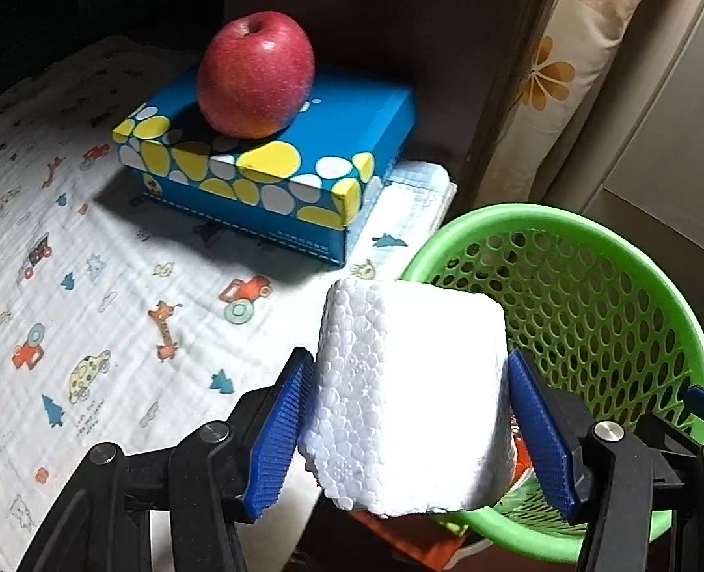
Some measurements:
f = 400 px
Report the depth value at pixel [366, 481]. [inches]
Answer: Close to 3.6 in.
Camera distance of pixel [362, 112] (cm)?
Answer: 28.6 cm or so.
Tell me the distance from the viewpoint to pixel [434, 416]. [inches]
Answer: Looks like 3.8 in.
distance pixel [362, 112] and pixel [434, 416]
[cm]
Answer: Best guess: 25.2 cm.
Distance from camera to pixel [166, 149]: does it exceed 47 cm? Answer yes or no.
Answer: No.
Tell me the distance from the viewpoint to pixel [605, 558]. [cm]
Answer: The depth is 4.1 cm.
